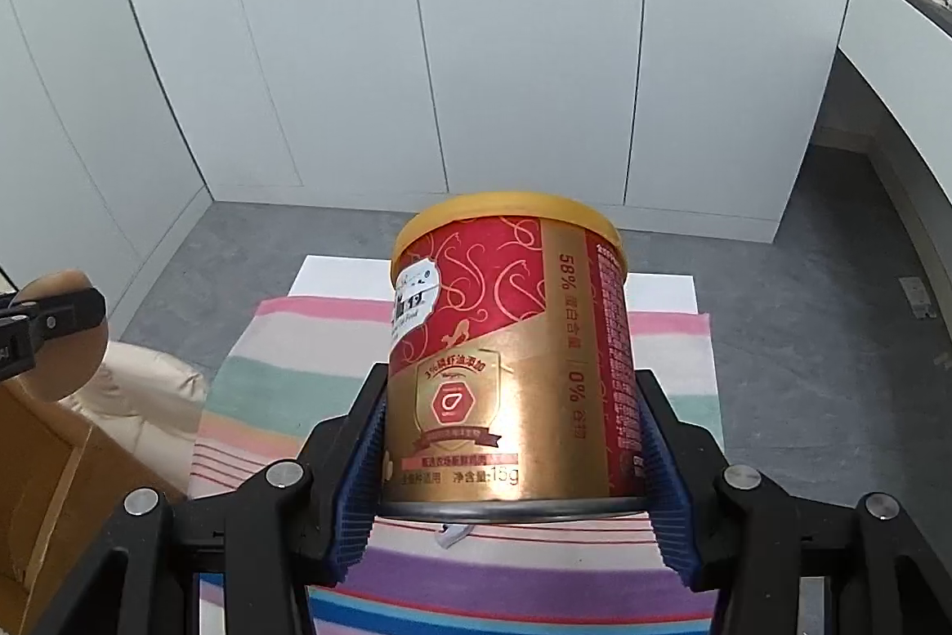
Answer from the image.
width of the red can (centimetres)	4.8
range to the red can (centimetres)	8.6
